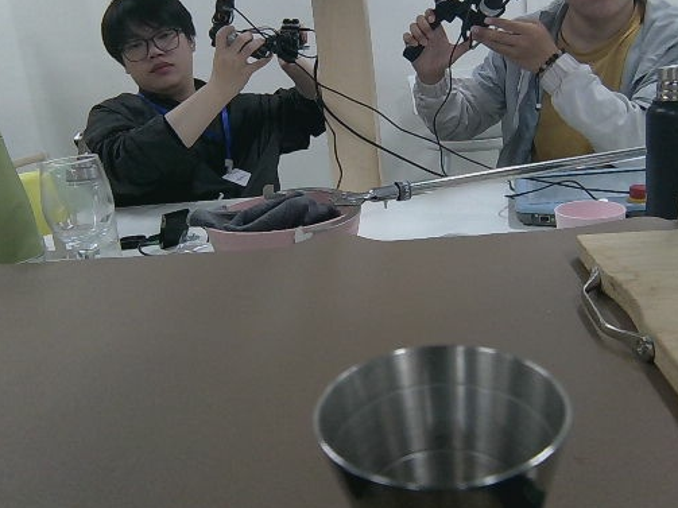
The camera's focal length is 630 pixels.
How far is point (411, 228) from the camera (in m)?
0.985
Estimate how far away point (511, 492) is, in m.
0.099
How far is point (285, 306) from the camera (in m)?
0.467
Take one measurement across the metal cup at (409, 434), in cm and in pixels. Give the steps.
Physical size ≈ 4.3 cm
Edge pixels: (317, 434), (565, 434)
Apparent size = 565 − 317 = 248 px
